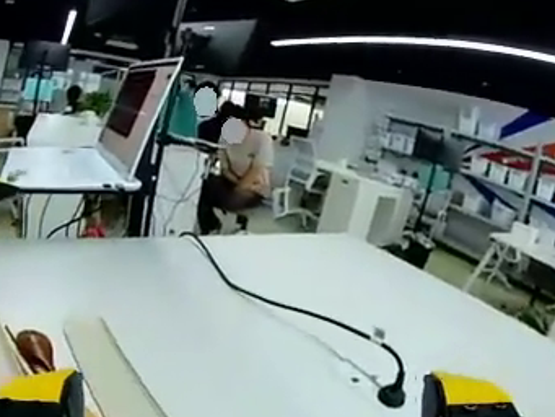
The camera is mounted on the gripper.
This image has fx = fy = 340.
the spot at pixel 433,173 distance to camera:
11.2 feet
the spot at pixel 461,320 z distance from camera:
2.1 feet
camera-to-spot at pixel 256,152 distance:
7.9 feet
